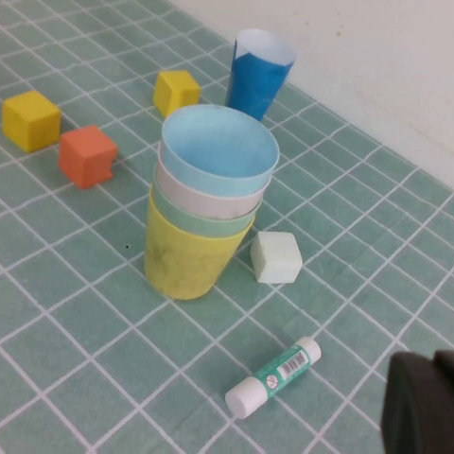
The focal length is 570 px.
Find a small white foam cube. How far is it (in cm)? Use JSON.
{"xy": [277, 256], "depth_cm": 49.8}
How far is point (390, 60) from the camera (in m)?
0.66
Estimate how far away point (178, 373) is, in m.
0.43
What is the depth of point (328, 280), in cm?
53.4
